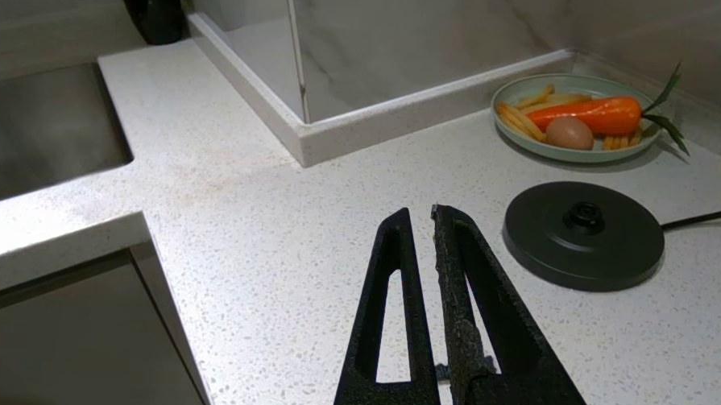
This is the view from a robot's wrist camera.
measured depth of the spot at pixel (180,3) (cm)	90.0
depth excess of the spot at pixel (10,81) over the spot at pixel (557,282) (cm)	44.4
camera range to the spot at pixel (612,44) (cm)	66.0
real distance the spot at pixel (144,47) to the spot at pixel (10,81) (cm)	20.8
